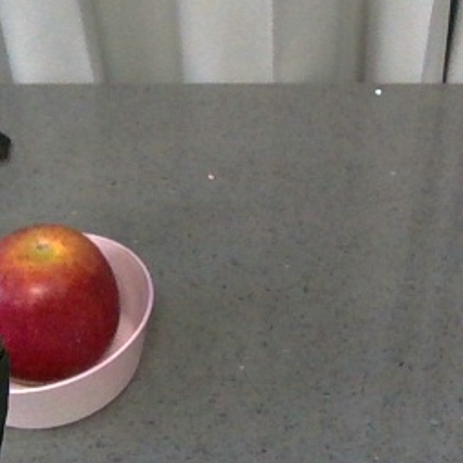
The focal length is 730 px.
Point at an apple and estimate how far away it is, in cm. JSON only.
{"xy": [43, 291], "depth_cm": 34.7}
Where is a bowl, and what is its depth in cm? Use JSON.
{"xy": [55, 403], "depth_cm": 35.3}
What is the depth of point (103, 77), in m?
0.74
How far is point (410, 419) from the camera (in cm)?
37.6
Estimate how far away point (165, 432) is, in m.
0.37
